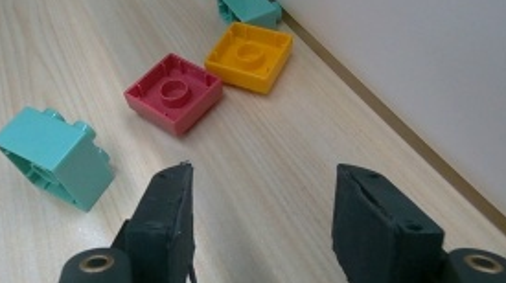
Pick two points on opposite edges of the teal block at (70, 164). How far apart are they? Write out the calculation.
Actual size ≈ 4.3 cm
Edges: (19, 113), (99, 193)
Apparent size = √((99 − 19)² + (193 − 113)²) = 113 px
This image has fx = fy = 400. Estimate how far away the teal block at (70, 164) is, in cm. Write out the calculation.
Distance from the camera = focal length × actual size ÷ apparent size = 400 × 4.3 ÷ 113 = 15.2 cm
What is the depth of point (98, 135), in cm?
18.4
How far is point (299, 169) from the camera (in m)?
0.164
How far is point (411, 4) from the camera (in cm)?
12.8
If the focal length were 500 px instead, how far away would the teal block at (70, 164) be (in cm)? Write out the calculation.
Distance from the camera = focal length × actual size ÷ apparent size = 500 × 4.3 ÷ 113 = 19.0 cm
